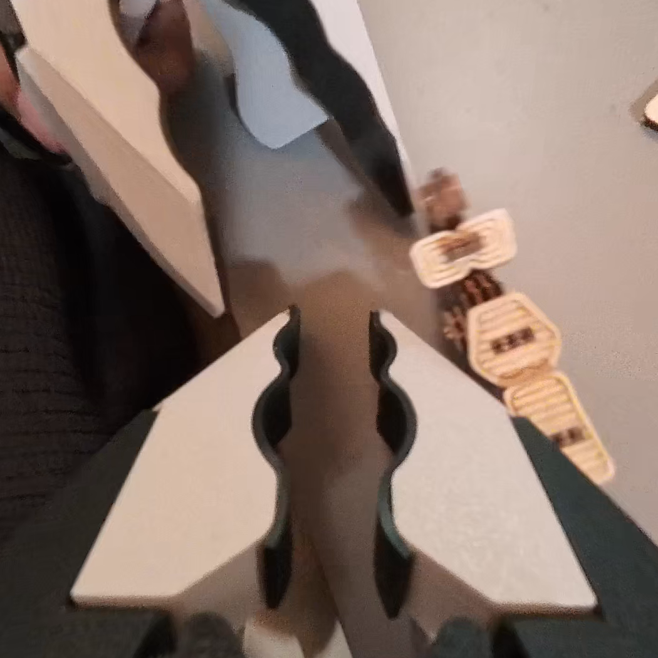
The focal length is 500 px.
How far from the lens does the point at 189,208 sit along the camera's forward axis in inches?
4.43

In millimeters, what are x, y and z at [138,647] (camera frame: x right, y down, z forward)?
(-22, 37, 57)

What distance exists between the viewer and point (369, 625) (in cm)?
13.0

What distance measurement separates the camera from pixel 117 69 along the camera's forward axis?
0.112 metres

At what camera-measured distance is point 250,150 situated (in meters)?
0.197

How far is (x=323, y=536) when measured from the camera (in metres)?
0.142

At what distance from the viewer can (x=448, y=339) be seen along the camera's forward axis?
0.150 metres

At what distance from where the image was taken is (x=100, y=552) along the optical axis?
0.221ft

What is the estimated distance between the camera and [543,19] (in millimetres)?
175

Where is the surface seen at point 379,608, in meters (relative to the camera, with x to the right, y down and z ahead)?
(0.014, 0.076, 0.131)

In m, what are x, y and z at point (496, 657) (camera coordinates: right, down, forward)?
(0.021, 0.042, 0.062)

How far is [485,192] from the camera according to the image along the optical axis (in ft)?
0.529
